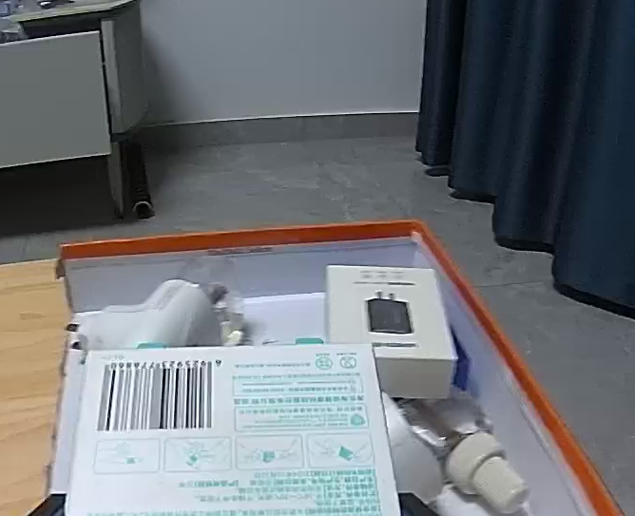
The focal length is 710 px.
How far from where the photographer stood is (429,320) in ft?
1.057

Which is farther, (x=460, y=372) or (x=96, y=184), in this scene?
(x=96, y=184)

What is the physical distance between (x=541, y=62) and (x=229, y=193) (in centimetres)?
70.2

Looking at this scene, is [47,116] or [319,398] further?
[47,116]

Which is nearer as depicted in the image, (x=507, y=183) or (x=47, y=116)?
(x=47, y=116)

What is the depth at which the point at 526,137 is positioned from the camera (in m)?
1.236

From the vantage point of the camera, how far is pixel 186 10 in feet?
5.138

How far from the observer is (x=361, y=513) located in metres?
0.117

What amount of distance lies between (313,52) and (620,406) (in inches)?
43.89

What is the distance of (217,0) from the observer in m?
1.569

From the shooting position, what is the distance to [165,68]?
5.341ft

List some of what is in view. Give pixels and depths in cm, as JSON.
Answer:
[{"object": "box", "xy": [555, 422], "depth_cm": 28.8}]

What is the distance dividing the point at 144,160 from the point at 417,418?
4.770 ft

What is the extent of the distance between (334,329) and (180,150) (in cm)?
146.2

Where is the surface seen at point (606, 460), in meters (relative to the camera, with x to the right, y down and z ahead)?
(0.382, 0.250, 0.842)

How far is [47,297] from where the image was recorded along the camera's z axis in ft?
1.432

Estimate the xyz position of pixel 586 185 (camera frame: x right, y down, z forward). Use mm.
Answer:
(446, -127, 1111)

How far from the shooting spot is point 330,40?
167.2 cm
